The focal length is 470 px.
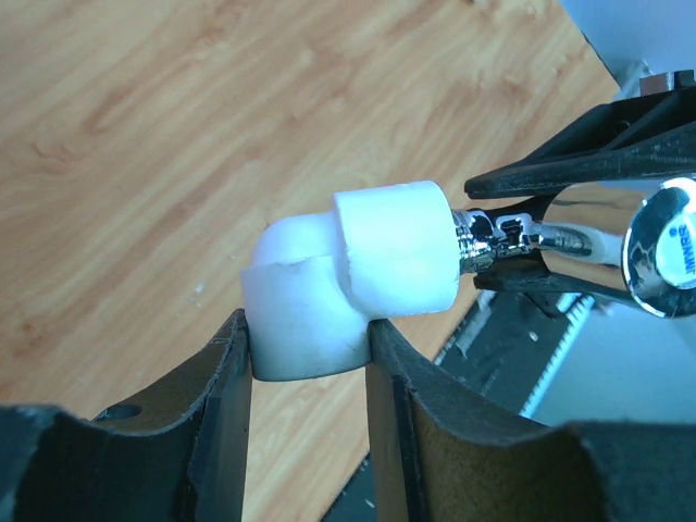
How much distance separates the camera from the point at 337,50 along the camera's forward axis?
46.5cm

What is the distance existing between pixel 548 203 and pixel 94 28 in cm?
38.6

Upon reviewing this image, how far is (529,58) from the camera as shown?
23.07 inches

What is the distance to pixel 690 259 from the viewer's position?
9.7 cm

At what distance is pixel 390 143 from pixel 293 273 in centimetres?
38.4

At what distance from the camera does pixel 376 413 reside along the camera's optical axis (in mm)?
122

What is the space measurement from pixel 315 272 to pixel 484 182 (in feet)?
0.196

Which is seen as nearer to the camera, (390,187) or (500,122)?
(390,187)

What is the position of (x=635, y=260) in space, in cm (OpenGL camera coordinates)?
(5.7, 0.0, -9.7)

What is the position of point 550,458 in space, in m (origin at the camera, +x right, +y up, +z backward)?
(0.018, -0.017, -0.042)

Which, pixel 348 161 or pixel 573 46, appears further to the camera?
pixel 573 46

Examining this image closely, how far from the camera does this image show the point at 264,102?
1.386 ft

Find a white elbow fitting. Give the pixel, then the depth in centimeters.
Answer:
[353,277], 11.9 centimeters

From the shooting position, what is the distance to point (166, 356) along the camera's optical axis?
0.361m

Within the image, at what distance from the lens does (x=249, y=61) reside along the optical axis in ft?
1.380

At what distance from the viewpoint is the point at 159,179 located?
14.69 inches

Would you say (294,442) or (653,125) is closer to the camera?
(653,125)

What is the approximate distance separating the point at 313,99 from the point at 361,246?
1.183 feet
